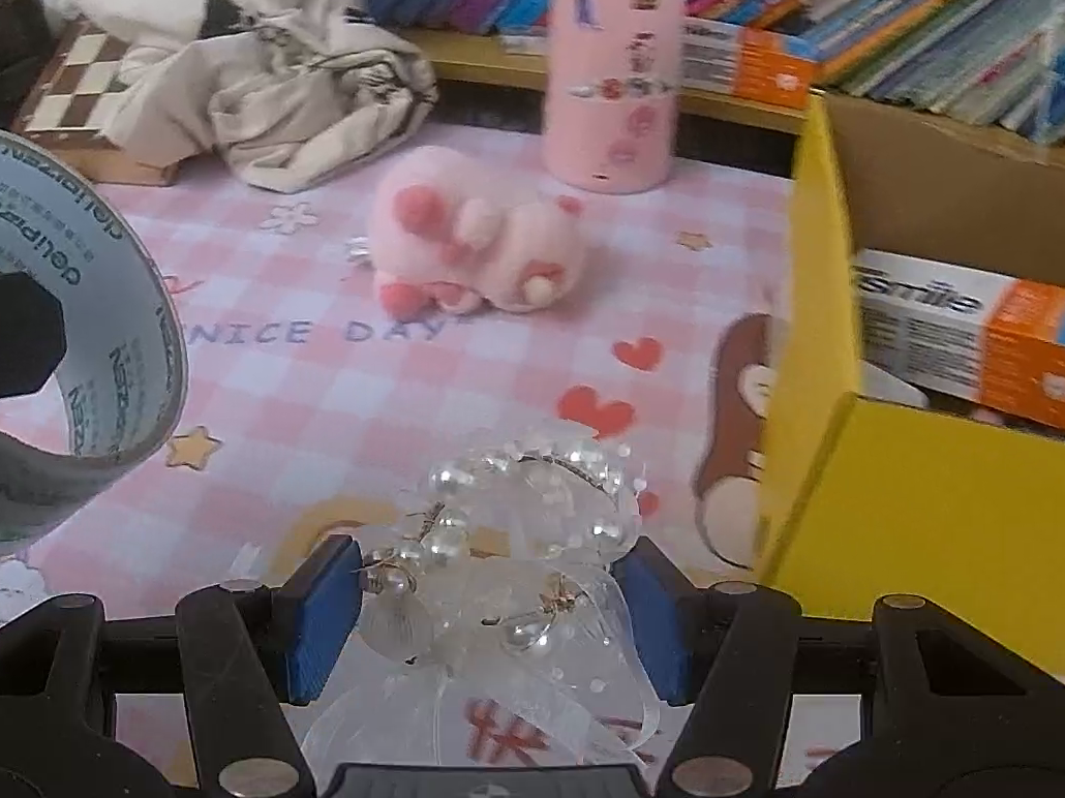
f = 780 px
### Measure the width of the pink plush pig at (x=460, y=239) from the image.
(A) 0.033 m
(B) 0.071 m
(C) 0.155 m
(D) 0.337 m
(B)

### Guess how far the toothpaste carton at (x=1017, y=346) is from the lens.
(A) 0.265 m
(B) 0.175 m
(A)

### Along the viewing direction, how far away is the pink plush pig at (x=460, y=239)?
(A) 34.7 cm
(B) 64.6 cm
(A)

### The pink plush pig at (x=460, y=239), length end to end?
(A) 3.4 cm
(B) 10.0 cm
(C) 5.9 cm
(B)

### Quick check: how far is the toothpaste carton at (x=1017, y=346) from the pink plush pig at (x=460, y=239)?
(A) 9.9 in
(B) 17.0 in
(A)

